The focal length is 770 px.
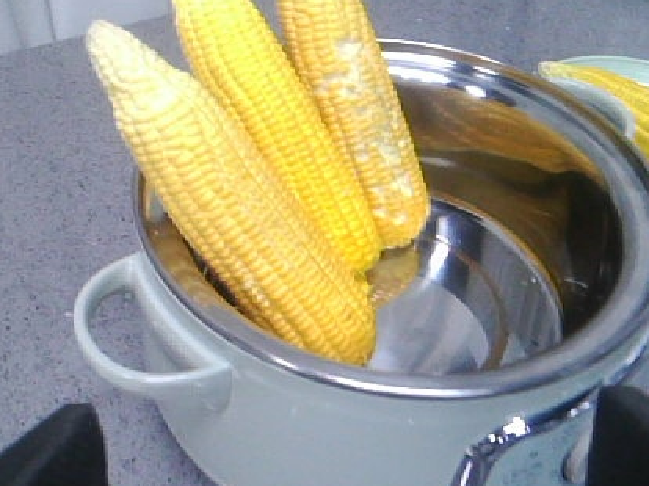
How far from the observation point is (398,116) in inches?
15.94

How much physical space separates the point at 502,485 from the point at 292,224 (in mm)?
134

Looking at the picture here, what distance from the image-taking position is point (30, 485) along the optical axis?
9.4 centimetres

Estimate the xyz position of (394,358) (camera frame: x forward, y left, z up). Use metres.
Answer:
(0.420, -0.038, -0.063)

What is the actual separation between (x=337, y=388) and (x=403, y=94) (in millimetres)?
218

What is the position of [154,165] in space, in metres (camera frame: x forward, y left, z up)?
(0.306, 0.066, 0.030)

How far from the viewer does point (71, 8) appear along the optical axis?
0.669 m

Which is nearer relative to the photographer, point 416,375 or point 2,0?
point 416,375

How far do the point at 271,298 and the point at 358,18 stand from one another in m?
0.150

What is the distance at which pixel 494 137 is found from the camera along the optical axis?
43.2 centimetres

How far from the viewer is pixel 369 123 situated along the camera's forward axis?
392 mm

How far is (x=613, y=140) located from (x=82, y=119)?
39.4cm

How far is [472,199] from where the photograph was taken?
1.506ft

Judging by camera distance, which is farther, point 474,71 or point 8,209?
point 8,209

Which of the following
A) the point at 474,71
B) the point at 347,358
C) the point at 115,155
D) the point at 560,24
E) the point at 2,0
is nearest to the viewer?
the point at 347,358

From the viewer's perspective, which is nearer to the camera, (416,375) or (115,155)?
(416,375)

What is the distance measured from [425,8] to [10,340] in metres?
0.513

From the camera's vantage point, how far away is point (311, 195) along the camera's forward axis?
1.215 ft

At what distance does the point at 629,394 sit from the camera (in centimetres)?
11.4

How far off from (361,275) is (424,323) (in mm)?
61

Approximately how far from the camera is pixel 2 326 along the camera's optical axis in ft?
1.477

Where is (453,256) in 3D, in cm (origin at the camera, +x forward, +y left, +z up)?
(45.6, -7.7, -0.8)

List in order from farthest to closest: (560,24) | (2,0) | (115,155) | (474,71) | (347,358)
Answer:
(560,24), (2,0), (115,155), (474,71), (347,358)
